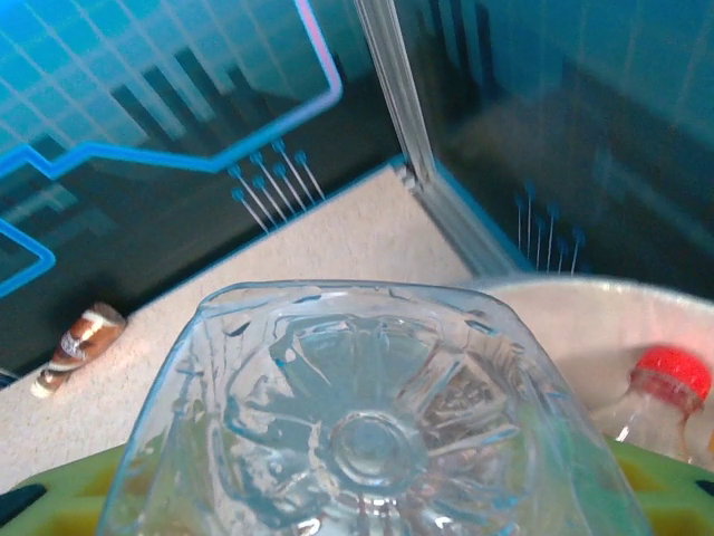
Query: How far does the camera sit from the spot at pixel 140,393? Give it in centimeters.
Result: Maybe 63 cm.
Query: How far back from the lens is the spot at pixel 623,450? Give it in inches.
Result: The spot at pixel 623,450 sits about 3 in away.
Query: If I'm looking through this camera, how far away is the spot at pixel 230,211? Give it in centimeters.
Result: 68 cm, roughly.
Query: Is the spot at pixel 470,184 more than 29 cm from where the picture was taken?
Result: yep
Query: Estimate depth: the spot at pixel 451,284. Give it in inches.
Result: Its depth is about 22 in.
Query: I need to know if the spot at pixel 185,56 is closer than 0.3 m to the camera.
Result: nope
